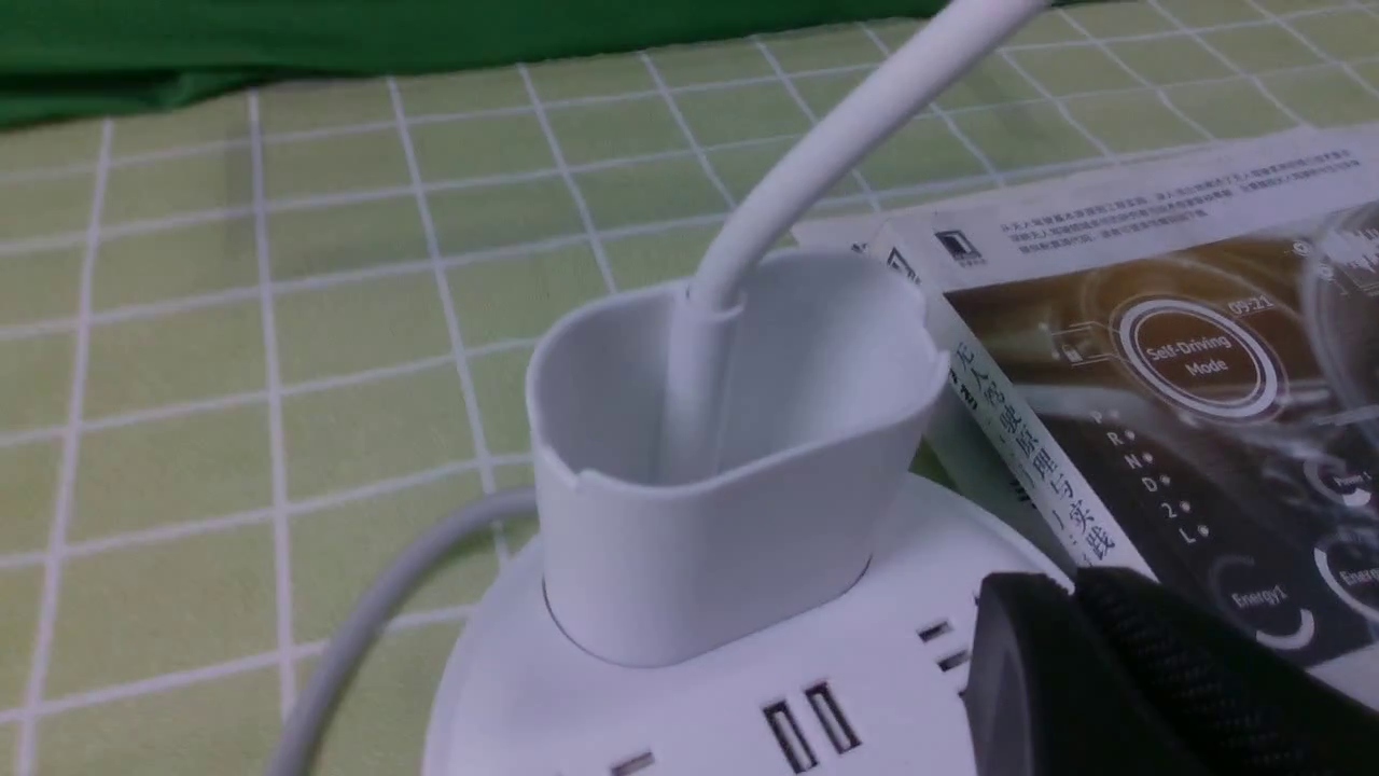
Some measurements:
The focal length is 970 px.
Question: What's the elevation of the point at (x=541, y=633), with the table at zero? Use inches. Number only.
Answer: 1.1

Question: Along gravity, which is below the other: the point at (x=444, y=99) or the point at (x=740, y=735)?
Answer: point at (x=444, y=99)

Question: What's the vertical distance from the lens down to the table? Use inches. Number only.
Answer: 7.5

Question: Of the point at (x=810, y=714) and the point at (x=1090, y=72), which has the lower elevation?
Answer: point at (x=1090, y=72)

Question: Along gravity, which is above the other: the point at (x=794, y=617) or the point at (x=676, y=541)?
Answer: point at (x=676, y=541)

